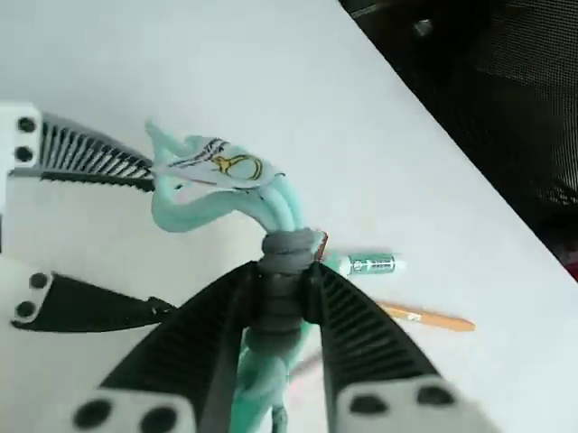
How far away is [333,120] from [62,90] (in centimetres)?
26.3

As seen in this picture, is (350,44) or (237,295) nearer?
(237,295)

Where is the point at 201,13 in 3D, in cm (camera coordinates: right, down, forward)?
(-10.4, -21.9, 44.1)

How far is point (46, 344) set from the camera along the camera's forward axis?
0.933 feet

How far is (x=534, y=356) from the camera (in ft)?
1.41

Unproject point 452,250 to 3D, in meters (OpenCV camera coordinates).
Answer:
(0.168, 0.036, 0.442)

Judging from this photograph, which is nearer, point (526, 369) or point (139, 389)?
point (139, 389)

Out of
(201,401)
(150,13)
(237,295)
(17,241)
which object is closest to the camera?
(201,401)

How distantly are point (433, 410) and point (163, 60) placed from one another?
0.41 meters

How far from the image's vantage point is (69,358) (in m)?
0.29

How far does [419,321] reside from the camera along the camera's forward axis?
1.294 ft

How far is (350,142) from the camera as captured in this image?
448 millimetres

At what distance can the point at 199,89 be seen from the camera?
0.41 meters

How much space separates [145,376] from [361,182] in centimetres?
37.1

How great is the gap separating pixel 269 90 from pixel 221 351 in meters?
0.38

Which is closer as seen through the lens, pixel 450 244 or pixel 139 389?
pixel 139 389

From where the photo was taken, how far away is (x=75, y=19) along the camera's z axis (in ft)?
1.27

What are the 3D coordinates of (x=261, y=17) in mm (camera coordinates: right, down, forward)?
(-42, -228, 468)

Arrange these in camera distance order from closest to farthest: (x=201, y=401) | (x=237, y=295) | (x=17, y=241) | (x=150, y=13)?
(x=201, y=401) < (x=237, y=295) < (x=17, y=241) < (x=150, y=13)

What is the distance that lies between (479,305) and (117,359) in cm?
34.7

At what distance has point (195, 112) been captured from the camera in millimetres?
399

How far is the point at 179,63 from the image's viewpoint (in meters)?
0.41

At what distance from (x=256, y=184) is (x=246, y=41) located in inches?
14.82
